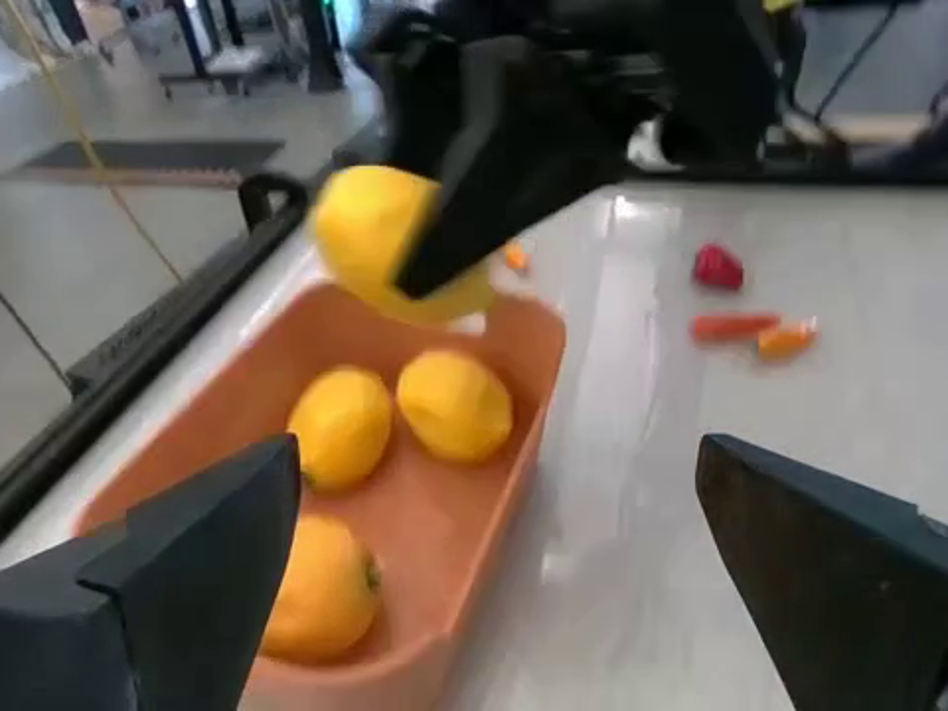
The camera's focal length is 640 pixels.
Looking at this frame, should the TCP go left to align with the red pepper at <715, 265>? No
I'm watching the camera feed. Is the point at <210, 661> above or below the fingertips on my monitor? Below
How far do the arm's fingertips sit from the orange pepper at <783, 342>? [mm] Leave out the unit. 327
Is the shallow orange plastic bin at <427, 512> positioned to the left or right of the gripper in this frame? left
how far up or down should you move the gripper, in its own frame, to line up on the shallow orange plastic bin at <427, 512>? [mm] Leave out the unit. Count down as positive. 123
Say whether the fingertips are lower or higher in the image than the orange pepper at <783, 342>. Lower
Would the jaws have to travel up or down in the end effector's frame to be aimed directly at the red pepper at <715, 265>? down
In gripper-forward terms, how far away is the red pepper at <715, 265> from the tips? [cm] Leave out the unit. 33.4
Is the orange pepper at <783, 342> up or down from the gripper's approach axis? down
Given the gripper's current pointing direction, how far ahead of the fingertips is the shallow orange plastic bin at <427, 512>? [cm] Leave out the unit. 17.5
